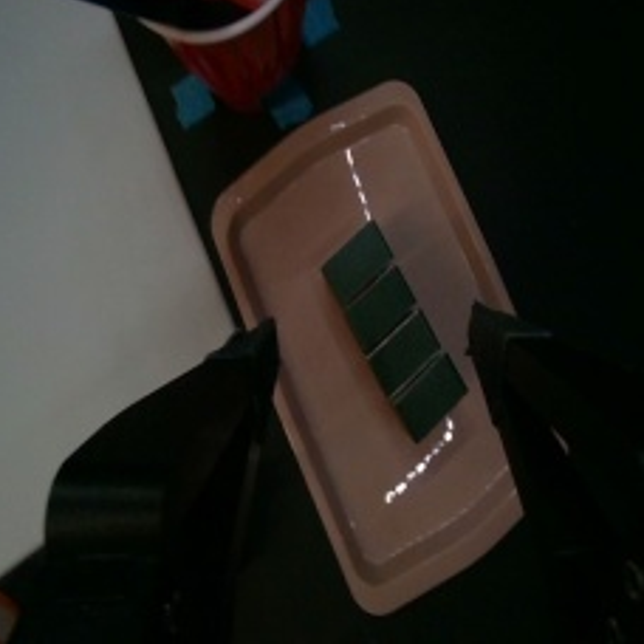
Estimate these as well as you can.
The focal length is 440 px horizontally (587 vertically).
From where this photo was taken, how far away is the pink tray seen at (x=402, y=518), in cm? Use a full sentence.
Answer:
The distance from the camera to the pink tray seen at (x=402, y=518) is 27.1 cm.
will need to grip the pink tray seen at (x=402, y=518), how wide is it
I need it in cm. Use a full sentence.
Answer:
From the image, the width of the pink tray seen at (x=402, y=518) is estimated at 14.9 cm.
